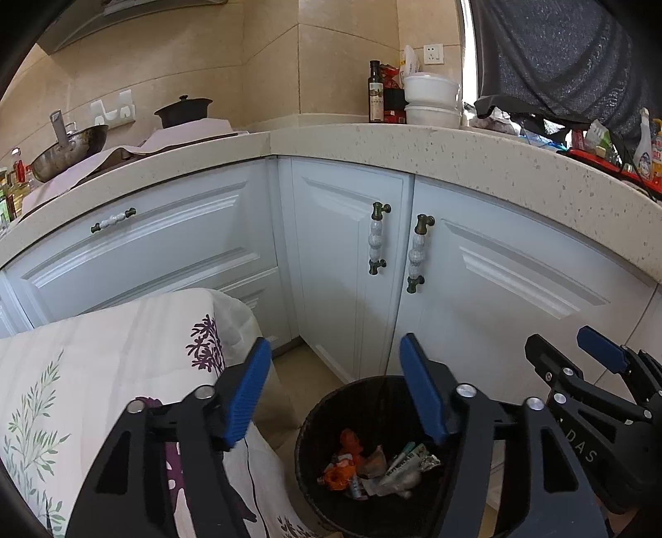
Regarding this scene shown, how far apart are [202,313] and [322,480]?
0.30 meters

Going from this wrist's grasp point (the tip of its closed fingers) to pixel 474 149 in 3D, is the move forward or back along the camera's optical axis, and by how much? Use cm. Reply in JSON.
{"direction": "forward", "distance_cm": 6.8}

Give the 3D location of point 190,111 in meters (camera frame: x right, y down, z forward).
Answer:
(-0.440, -0.507, 0.556)

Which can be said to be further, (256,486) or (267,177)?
(267,177)

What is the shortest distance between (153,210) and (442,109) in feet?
2.58

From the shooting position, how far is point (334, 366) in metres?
0.75

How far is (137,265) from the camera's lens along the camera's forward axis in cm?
45.7

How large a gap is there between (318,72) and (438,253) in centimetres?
64.8

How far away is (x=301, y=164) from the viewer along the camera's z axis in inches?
19.75

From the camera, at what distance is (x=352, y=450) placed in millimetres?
362

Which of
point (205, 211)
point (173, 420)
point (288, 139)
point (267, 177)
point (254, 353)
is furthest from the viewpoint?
point (267, 177)

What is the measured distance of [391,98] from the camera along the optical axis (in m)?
0.62

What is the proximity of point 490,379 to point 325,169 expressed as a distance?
453 millimetres

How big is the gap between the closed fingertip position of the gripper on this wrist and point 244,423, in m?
0.07

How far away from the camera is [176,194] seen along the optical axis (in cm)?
45.6

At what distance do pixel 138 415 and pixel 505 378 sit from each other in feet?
1.29

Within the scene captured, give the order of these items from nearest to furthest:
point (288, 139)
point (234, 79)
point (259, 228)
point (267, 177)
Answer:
point (288, 139) → point (267, 177) → point (259, 228) → point (234, 79)

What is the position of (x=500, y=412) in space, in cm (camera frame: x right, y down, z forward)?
(5.6, 4.6, 6.3)

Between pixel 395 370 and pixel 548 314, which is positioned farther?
pixel 395 370

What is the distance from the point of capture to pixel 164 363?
0.19 metres

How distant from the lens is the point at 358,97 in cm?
67.9

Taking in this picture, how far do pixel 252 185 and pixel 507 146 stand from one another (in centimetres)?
54.6

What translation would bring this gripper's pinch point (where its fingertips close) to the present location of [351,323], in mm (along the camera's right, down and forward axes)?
(39, 69, 437)

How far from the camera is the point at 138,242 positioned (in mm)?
440

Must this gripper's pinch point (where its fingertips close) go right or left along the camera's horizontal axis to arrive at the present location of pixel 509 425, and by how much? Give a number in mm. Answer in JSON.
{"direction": "right", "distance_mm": 58}

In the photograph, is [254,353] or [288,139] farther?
[288,139]

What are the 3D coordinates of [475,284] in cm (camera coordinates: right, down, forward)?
(18.0, 0.9, 28.8)
